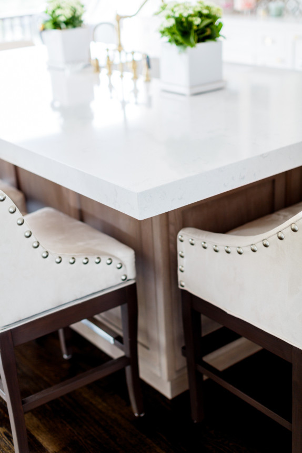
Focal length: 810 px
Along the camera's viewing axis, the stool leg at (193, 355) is 254.8 centimetres out.
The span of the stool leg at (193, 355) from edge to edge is 4.3 centimetres.
